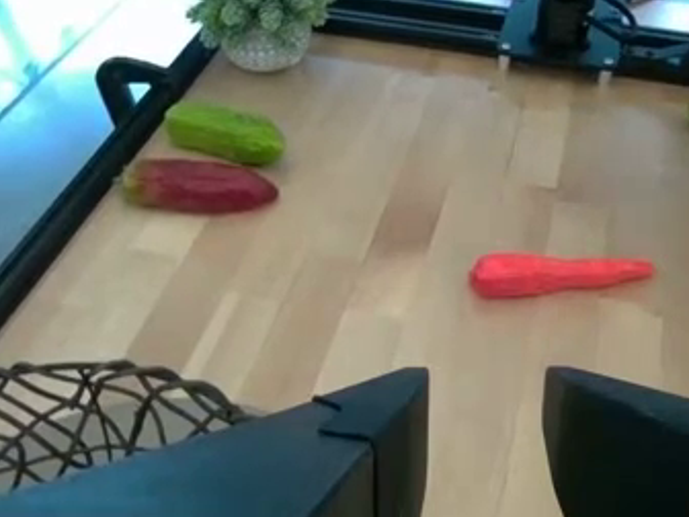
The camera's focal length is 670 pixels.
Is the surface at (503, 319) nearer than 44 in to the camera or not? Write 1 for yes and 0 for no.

1

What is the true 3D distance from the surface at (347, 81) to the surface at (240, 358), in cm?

~36.5 cm

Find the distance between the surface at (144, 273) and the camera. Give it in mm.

~556 mm

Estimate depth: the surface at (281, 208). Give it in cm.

~59.9 cm

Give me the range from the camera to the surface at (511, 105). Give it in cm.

~68.6 cm

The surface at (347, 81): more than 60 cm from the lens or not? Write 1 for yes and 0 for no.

1

